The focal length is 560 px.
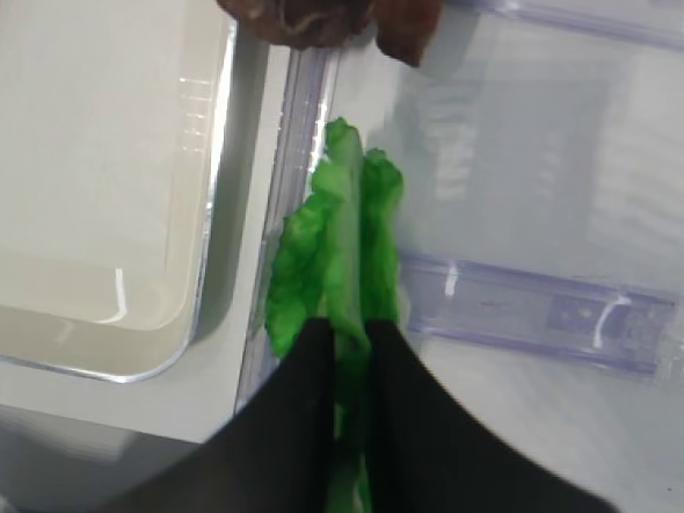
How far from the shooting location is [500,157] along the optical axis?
0.220 metres

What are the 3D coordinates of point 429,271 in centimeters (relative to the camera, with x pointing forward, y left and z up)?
(23.3, -3.6, -0.6)

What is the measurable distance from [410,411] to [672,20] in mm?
197

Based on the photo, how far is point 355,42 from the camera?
0.214 m

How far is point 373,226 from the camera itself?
14.8 cm

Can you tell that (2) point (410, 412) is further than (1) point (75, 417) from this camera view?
No

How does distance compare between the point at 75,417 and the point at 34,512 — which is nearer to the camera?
the point at 75,417

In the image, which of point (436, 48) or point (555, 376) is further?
point (555, 376)

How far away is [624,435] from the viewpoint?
24.6 cm

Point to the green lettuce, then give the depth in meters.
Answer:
(341, 246), 0.120 meters

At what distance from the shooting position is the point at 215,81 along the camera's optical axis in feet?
0.700

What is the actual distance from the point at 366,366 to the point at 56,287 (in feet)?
0.592

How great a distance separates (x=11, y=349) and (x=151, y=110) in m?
0.107

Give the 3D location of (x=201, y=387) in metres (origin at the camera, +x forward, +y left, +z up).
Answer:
(0.250, 0.061, -0.057)

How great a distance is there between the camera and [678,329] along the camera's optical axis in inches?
9.18

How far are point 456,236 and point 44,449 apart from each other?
1.487ft

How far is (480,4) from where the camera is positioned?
20.7 cm

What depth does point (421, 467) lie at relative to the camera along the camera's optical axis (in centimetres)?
6.7
